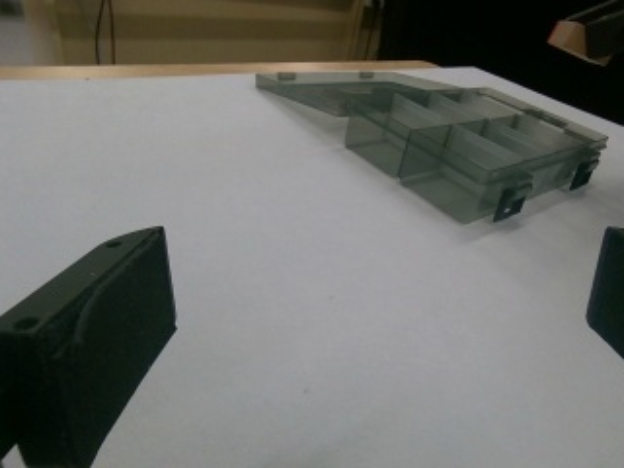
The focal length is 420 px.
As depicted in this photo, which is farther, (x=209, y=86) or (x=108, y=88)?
(x=209, y=86)

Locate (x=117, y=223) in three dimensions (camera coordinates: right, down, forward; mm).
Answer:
(-98, -5, 221)

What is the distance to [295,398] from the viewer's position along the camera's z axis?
0.153m

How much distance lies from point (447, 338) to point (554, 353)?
0.172 feet

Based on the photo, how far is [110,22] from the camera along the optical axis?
137.4 centimetres

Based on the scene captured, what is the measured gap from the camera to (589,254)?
27.0cm

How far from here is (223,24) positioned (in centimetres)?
158.0

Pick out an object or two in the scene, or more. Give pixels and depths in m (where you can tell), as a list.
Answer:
- block [578,36]: 0.258 m
- box [453,141]

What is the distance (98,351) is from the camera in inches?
2.68

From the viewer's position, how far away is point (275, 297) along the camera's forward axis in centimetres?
19.5

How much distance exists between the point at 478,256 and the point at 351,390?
0.129 m

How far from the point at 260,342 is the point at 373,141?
0.194 meters

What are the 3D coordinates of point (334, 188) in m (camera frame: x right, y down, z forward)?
(0.016, -0.031, 0.286)

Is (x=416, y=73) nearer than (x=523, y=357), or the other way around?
(x=523, y=357)

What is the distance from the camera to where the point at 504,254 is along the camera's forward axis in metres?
0.253

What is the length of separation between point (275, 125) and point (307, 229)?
0.481 ft

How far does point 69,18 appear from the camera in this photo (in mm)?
1325

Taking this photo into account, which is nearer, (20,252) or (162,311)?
(162,311)
